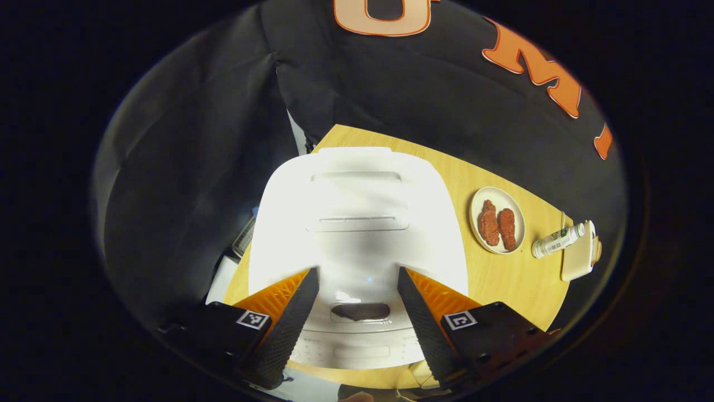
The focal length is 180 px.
[request] I'd like the distance from the camera to the surface at (x=411, y=89). I need it in cm. No need to be exact. Leave out the unit.
[reply] 39
[request] Identify whichever of the surface at (x=461, y=113) and the surface at (x=361, y=89) lies farther from the camera.
[reply] surface at (x=361, y=89)
[request] Find the distance between the surface at (x=260, y=92) and the surface at (x=218, y=287). I need it in cm. No need to be exact. Leave out the unit.
[reply] 107
[request] how far is it the surface at (x=266, y=211) to the surface at (x=361, y=89)
I need it in cm. No need to be exact. Leave out the unit.
[reply] 55
[request] What's the camera depth reading for the surface at (x=266, y=211)? I need it in cm. No need to be exact. Leave out the unit.
[reply] 19
[request] For this image, determine the depth of the surface at (x=458, y=202). I need it in cm. No need to be exact. Leave out the unit.
[reply] 40
[request] what is distance between the surface at (x=458, y=202) and the surface at (x=461, y=113)
I need it in cm. No need to be exact. Leave out the unit.
[reply] 29
